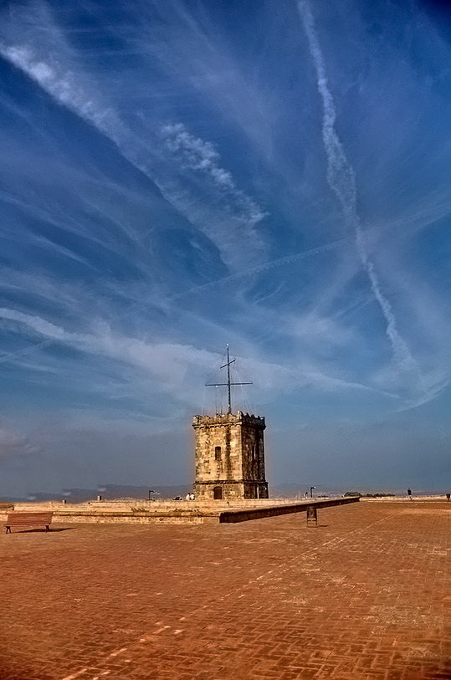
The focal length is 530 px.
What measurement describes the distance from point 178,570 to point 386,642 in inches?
180

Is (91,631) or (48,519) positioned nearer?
(91,631)

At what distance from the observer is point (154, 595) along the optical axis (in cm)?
701

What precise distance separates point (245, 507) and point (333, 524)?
676 inches

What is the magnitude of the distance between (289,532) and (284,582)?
269 inches

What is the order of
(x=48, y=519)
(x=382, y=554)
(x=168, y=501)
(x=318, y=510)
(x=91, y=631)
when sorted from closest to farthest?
(x=91, y=631)
(x=382, y=554)
(x=48, y=519)
(x=318, y=510)
(x=168, y=501)

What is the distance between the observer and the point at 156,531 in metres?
14.7

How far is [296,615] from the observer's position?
5.84m

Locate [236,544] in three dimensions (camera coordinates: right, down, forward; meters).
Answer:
(0.24, 4.47, 11.62)

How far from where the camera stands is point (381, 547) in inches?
438

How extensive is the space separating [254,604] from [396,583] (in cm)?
229

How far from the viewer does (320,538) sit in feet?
42.0

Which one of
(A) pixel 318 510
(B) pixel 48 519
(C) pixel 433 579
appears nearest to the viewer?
(C) pixel 433 579

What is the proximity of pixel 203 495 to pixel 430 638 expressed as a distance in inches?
1586

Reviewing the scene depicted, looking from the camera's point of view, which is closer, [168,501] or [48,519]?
[48,519]

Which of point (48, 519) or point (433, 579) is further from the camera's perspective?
point (48, 519)

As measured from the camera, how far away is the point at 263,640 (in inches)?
197

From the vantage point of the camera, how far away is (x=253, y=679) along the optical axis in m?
4.10

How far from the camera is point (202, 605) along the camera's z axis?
634 centimetres

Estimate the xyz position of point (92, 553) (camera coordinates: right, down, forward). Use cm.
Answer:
(-271, 435, 1086)

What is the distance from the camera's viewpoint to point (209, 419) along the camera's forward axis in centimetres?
4562

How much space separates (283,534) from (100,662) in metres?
9.81

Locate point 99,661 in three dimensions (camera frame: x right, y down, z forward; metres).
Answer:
(-1.09, 2.78, 4.61)
